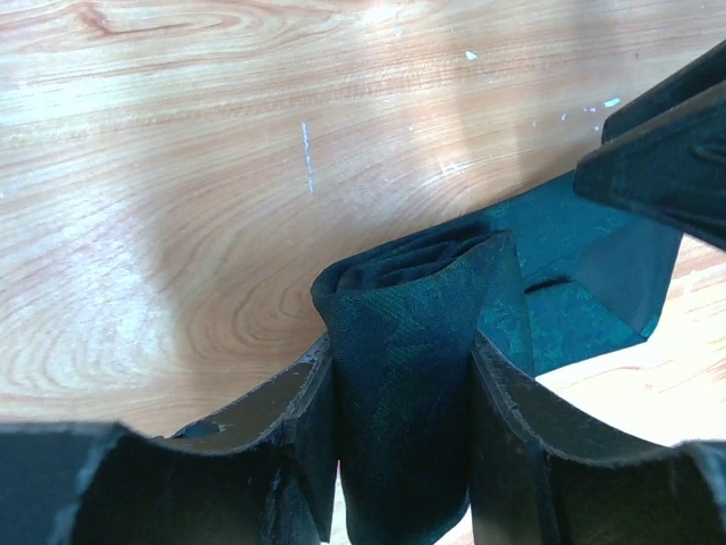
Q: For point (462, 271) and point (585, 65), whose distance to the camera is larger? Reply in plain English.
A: Point (585, 65) is further.
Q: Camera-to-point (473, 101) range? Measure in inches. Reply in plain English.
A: Looks like 7.0 in.
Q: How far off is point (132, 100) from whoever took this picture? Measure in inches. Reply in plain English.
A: About 5.7 in from the camera.
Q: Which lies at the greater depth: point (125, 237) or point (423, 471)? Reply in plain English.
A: I'd go with point (125, 237).
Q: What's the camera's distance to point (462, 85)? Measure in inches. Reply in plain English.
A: Maybe 6.9 in.
